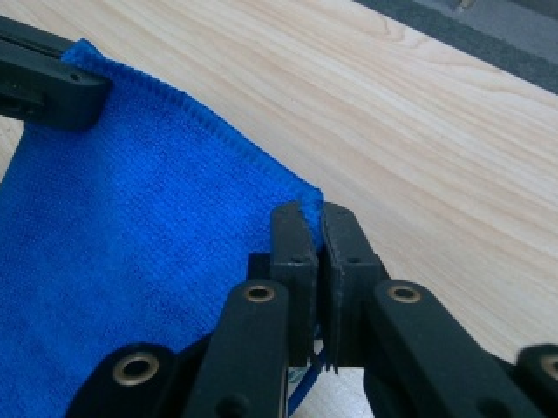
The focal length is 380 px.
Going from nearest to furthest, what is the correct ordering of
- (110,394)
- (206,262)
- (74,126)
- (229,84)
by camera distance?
(110,394), (206,262), (74,126), (229,84)

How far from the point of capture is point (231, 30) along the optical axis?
0.298m

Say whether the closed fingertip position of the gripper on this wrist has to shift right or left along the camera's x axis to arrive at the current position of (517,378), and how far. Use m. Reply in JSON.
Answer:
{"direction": "right", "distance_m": 0.027}

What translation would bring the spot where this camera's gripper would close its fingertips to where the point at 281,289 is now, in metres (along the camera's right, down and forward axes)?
(-0.008, 0.009, -0.042)

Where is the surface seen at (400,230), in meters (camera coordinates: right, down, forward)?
(0.066, 0.012, 0.207)

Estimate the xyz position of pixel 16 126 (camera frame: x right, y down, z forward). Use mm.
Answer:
(-178, -56, 254)

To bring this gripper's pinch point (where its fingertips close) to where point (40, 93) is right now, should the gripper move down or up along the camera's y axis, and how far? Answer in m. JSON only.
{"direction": "up", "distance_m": 0.044}

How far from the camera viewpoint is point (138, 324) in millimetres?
121

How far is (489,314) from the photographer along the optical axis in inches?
7.21

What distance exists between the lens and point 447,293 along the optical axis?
0.189 meters

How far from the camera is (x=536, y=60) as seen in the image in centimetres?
110.1

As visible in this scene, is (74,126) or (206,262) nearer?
(206,262)

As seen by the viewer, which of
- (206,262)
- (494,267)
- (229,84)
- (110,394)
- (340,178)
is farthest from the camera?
(229,84)

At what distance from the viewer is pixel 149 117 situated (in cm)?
12.3

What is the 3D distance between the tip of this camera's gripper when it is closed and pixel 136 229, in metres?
0.054

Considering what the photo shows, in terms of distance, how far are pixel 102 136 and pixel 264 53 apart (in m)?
0.189

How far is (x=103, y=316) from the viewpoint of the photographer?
0.423ft

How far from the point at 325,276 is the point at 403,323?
0.025 meters

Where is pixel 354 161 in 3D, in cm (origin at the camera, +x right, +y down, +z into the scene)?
(4.6, -2.9, 23.1)

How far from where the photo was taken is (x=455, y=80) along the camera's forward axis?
0.262m

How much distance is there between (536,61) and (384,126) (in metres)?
1.151

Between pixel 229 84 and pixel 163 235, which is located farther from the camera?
pixel 229 84

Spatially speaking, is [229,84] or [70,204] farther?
[229,84]

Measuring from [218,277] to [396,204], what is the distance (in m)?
0.140

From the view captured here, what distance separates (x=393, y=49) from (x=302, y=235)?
9.59 inches

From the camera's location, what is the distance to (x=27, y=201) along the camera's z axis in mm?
137

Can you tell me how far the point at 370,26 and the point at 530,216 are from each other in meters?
0.183
